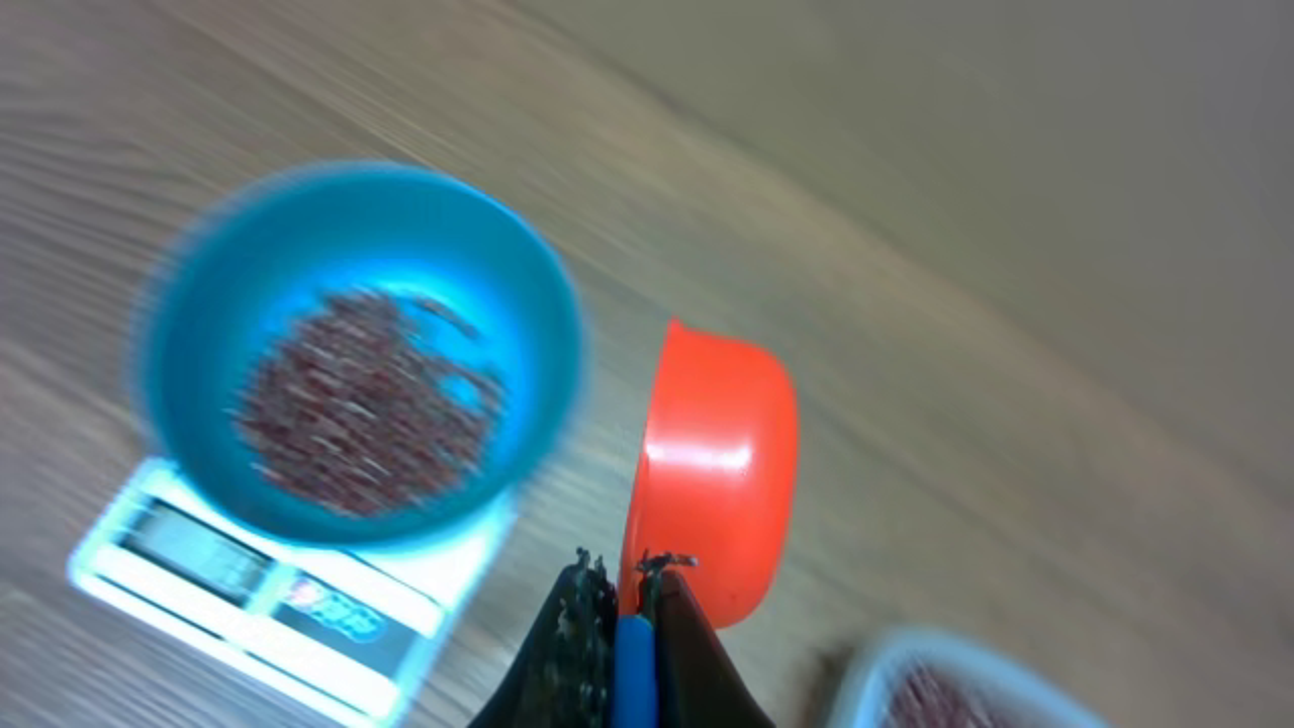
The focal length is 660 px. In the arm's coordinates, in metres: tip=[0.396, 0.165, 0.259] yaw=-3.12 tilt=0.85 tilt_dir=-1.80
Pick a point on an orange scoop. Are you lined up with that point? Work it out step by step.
Orange scoop: pixel (720, 441)
Spot straight below the gripper: (499, 618)
Error right in the image ≈ 0.018 m
Error up in the image ≈ 0.028 m
Image right, in the arm's axes = (cos(yaw), sin(yaw)) = (cos(-3.12), sin(-3.12)) = (-1.000, -0.022)
Image up, in the arm's axes = (-sin(yaw), cos(yaw)) = (0.022, -1.000)
Move = error right × image right + error up × image up = 0.018 × (-1.000, -0.022) + 0.028 × (0.022, -1.000) = (-0.017, -0.028) m
Goal = tip + move = (0.396, 0.165) + (-0.017, -0.028) = (0.379, 0.137) m
Length of the move = √((-0.017)² + (-0.028)²) = 0.033 m
Lined up (within 0.02 m)? 0.033 ≥ 0.02, so no
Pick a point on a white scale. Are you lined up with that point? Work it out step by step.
White scale: pixel (326, 619)
Spot straight below the gripper: (499, 618)
Error right in the image ≈ -0.079 m
Error up in the image ≈ -0.002 m
Image right, in the arm's axes = (cos(yaw), sin(yaw)) = (cos(-3.12), sin(-3.12)) = (-1.000, -0.022)
Image up, in the arm's axes = (-sin(yaw), cos(yaw)) = (0.022, -1.000)
Move = error right × image right + error up × image up = -0.079 × (-1.000, -0.022) + (-0.002) × (0.022, -1.000) = (0.079, 0.004) m
Goal = tip + move = (0.396, 0.165) + (0.079, 0.004) = (0.475, 0.169) m
Length of the move = √(0.079² + 0.004²) = 0.079 m
Lined up (within 0.02 m)? 0.079 ≥ 0.02, so no
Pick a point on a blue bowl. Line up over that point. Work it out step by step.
Blue bowl: pixel (371, 225)
Spot straight below the gripper: (499, 618)
Error right in the image ≈ -0.081 m
Error up in the image ≈ 0.173 m
Image right, in the arm's axes = (cos(yaw), sin(yaw)) = (cos(-3.12), sin(-3.12)) = (-1.000, -0.022)
Image up, in the arm's axes = (-sin(yaw), cos(yaw)) = (0.022, -1.000)
Move = error right × image right + error up × image up = -0.081 × (-1.000, -0.022) + 0.173 × (0.022, -1.000) = (0.085, -0.171) m
Goal = tip + move = (0.396, 0.165) + (0.085, -0.171) = (0.481, -0.006) m
Length of the move = √(0.085² + (-0.171)²) = 0.191 m
Lined up already (within 0.02 m)? 0.191 ≥ 0.02, so no
